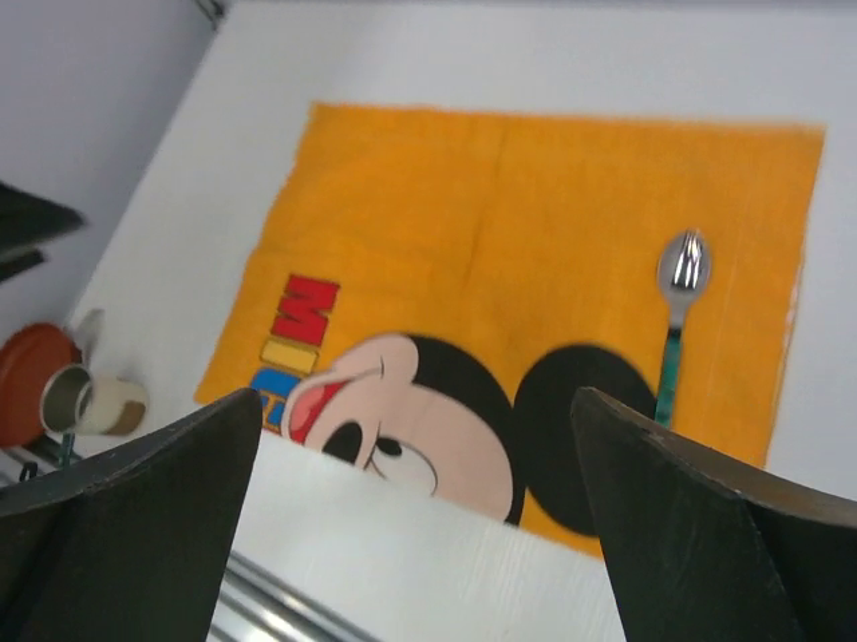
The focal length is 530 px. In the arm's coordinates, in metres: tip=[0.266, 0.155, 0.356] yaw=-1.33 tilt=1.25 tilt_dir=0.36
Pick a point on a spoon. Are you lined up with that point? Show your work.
Spoon: at (686, 260)
Spot straight below the gripper: (549, 478)
Offset right in the image ≈ 0.133 m
Offset up in the image ≈ 0.177 m
Image right, in the arm's axes = (cos(yaw), sin(yaw)) = (cos(-1.33), sin(-1.33)) = (0.238, -0.971)
Image up, in the arm's axes = (-sin(yaw), cos(yaw)) = (0.971, 0.238)
Move = offset right × image right + offset up × image up = 0.133 × (0.238, -0.971) + 0.177 × (0.971, 0.238) = (0.204, -0.087) m
Target = tip + move = (0.266, 0.155) + (0.204, -0.087) = (0.470, 0.068) m
Distance to move = √(0.204² + (-0.087)²) = 0.222 m
Lined up (within 0.02 m)? 0.222 ≥ 0.02, so no
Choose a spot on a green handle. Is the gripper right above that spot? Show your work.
Green handle: at (674, 337)
Spot straight below the gripper: (549, 478)
Offset right in the image ≈ 0.116 m
Offset up in the image ≈ 0.116 m
Image right, in the arm's axes = (cos(yaw), sin(yaw)) = (cos(-1.33), sin(-1.33)) = (0.238, -0.971)
Image up, in the arm's axes = (-sin(yaw), cos(yaw)) = (0.971, 0.238)
Move = offset right × image right + offset up × image up = 0.116 × (0.238, -0.971) + 0.116 × (0.971, 0.238) = (0.140, -0.085) m
Target = tip + move = (0.266, 0.155) + (0.140, -0.085) = (0.406, 0.070) m
Distance to move = √(0.140² + (-0.085)²) = 0.164 m
Lined up (within 0.02 m)? 0.164 ≥ 0.02, so no
